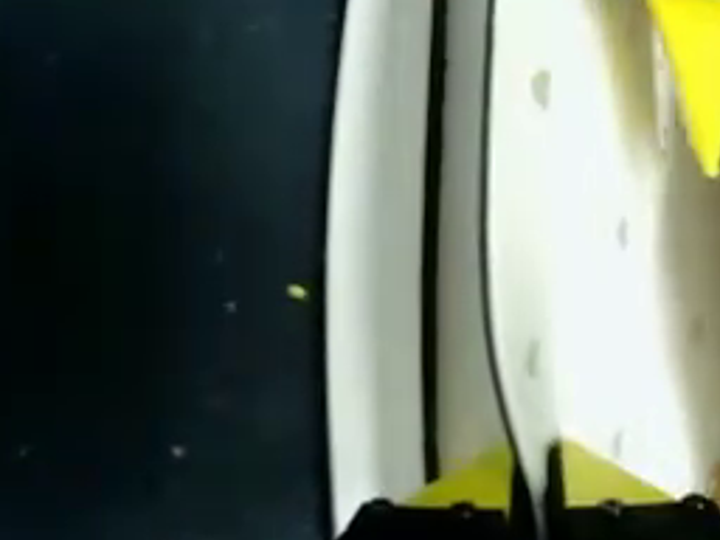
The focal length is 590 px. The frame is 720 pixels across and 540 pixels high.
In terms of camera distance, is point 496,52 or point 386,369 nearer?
point 496,52

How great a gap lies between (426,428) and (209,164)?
0.079 metres

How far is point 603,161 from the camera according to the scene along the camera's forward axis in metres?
0.112

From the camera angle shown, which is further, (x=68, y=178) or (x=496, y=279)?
(x=68, y=178)

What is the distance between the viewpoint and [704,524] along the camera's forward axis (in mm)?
71

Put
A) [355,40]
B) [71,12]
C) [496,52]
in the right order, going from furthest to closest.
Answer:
1. [355,40]
2. [71,12]
3. [496,52]

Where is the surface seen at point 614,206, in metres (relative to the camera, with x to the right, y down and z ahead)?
(0.052, -0.013, 0.114)

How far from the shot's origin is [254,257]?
0.442 feet

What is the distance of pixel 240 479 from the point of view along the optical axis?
0.132 metres

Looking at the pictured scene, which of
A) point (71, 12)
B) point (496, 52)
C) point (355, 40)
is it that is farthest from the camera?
point (355, 40)

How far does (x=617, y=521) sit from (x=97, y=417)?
0.341 ft

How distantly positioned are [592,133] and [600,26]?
2.4 centimetres

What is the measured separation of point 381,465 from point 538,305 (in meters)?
0.063

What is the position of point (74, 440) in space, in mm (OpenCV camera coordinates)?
(-65, 37, 117)

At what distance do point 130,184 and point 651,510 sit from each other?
117mm

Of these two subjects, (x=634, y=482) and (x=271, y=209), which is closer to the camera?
(x=634, y=482)

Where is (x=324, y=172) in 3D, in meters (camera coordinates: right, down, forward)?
(-0.009, -0.023, 0.142)

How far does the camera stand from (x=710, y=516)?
7.2cm

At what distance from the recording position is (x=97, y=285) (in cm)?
12.1

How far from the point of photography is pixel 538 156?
101 mm

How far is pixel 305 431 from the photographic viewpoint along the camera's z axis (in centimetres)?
13.9

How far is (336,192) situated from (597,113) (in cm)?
6.2

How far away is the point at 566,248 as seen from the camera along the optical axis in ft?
0.345
